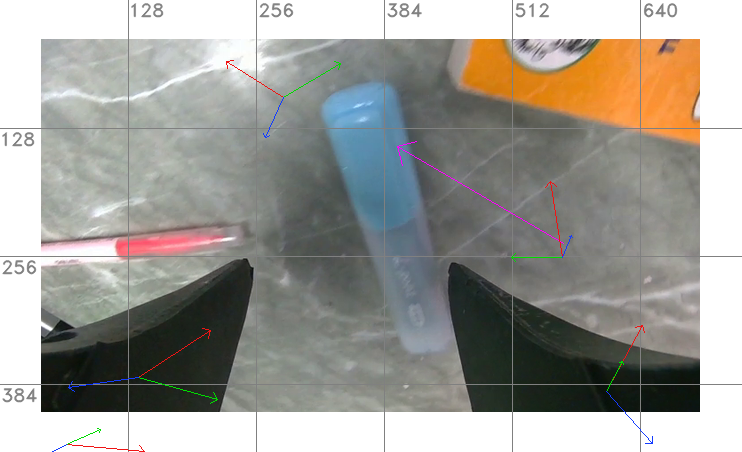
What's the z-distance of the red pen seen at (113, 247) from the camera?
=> 154mm
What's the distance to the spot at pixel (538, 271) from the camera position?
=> 159mm
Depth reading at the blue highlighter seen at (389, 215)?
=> 128mm
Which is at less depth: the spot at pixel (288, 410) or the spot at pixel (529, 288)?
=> the spot at pixel (529, 288)
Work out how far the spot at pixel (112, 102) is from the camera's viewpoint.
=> 128mm
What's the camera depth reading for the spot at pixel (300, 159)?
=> 136mm
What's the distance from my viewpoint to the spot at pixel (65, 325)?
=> 199mm
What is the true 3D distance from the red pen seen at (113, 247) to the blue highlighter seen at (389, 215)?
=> 115mm
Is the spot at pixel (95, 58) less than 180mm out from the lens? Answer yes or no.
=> yes
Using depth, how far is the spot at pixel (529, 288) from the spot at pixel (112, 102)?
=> 175mm
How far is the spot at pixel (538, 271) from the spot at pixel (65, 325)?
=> 238mm
